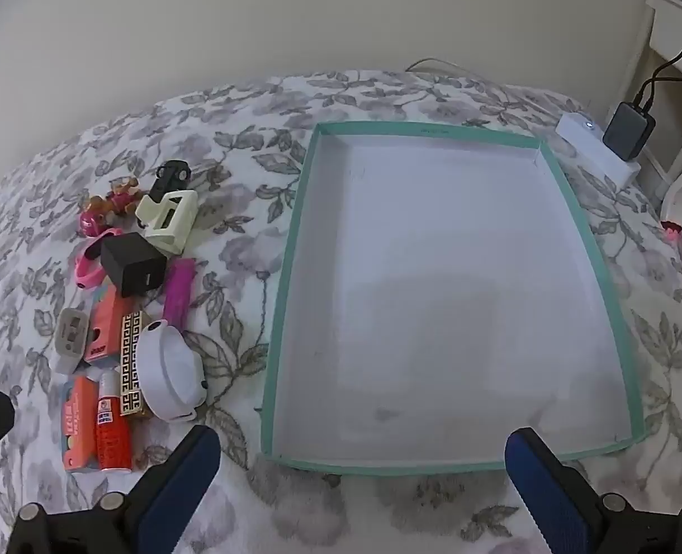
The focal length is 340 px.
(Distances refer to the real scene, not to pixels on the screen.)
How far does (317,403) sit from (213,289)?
0.120 metres

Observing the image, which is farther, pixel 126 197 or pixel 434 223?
pixel 126 197

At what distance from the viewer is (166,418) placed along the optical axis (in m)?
0.178

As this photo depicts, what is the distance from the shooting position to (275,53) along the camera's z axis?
462 millimetres

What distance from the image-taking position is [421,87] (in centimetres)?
41.4

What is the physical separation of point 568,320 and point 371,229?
0.542 ft

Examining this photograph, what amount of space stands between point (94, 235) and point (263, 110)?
252 millimetres

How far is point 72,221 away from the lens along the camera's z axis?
0.336 metres

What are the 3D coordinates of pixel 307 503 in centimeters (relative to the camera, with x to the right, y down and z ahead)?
(-2.1, 12.6, 16.3)

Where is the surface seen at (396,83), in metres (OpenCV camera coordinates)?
(0.072, -0.275, 0.424)

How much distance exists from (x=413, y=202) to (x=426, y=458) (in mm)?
199

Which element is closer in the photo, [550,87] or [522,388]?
[522,388]

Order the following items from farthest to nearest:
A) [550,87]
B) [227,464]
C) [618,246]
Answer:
[550,87] > [618,246] > [227,464]

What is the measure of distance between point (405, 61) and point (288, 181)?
33.3 cm

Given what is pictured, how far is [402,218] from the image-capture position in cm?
27.1

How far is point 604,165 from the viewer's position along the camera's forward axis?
31.0 cm

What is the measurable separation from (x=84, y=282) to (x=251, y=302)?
182mm

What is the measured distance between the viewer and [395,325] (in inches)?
8.64

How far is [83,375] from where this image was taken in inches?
8.61

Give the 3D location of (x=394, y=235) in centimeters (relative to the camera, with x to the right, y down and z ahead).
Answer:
(4.1, -3.2, 26.2)

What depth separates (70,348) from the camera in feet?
0.657

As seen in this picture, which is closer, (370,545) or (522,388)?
(370,545)

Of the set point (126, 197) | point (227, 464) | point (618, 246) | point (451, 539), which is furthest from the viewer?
point (126, 197)
